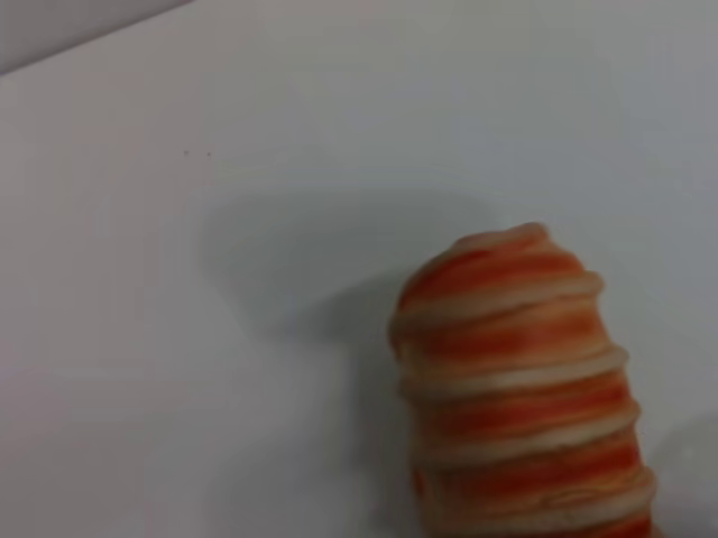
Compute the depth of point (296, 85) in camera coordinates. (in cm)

Somewhere near 26.2 cm.

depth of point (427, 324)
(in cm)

Estimated at 17.8 cm.

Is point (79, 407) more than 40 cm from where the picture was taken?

No.

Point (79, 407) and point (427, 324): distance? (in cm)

Approximately 12.2 cm.

